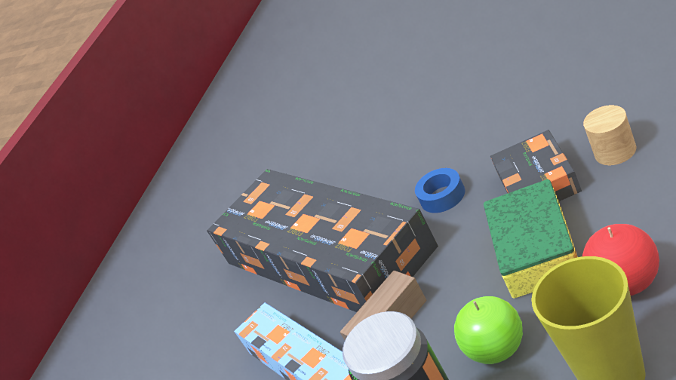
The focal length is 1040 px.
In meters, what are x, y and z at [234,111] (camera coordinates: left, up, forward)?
(0.148, 0.112, 1.487)

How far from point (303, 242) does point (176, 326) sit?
192 millimetres

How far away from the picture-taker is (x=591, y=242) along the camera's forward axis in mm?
923

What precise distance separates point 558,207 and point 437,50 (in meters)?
0.440

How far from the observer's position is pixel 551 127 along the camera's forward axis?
1160 mm

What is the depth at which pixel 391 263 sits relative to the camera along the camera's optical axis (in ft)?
3.422

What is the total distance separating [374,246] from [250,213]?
19.3 cm

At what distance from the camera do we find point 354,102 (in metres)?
1.370

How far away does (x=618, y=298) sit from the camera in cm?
84.3

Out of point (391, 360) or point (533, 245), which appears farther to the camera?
point (533, 245)

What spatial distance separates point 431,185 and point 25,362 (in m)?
0.511

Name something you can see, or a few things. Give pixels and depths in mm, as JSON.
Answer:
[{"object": "cup", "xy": [585, 303], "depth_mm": 864}, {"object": "box", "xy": [536, 166], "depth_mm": 1074}, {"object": "cylinder", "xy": [609, 135], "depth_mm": 1047}]

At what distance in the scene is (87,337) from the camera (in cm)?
122.6

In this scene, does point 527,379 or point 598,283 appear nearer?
point 598,283

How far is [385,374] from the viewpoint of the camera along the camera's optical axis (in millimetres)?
799

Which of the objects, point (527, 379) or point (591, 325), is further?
point (527, 379)

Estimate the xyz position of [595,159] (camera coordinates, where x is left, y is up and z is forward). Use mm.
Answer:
(-269, 32, 1090)

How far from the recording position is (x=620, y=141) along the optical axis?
3.457ft
